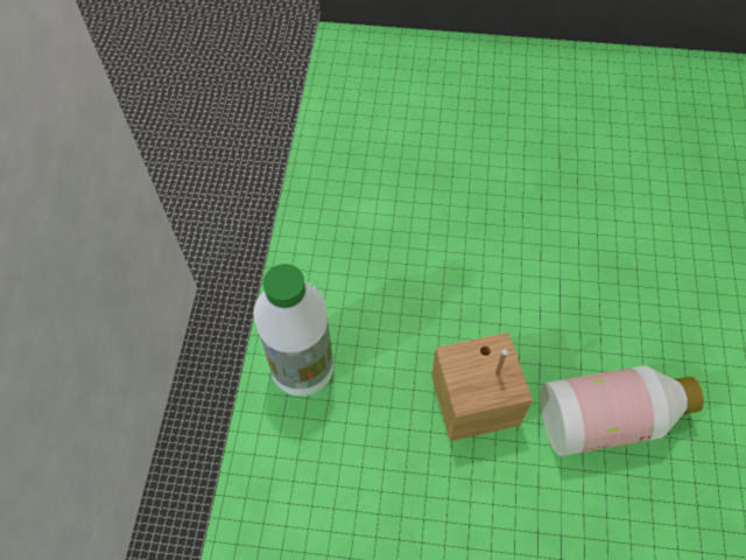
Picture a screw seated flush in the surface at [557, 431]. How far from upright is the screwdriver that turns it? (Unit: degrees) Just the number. 90
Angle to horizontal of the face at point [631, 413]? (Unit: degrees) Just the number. 30
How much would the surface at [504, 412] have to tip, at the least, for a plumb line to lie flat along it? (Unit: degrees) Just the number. 1
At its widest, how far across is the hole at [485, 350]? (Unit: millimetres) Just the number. 9
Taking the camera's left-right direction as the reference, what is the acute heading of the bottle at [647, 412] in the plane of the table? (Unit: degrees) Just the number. 10
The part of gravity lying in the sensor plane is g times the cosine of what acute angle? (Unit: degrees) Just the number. 60
